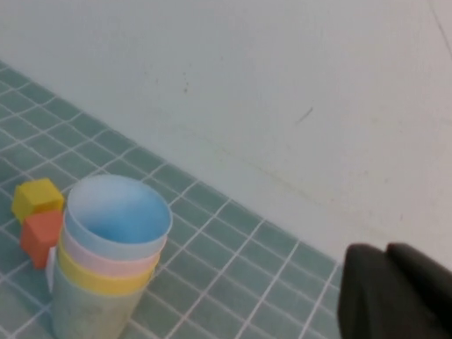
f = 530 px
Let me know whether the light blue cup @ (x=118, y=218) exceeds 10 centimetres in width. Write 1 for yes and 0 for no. 0
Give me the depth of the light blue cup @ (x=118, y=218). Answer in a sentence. The depth is 40.3 centimetres.
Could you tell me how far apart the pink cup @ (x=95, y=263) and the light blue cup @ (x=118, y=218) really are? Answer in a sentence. My estimate is 4.9 centimetres.
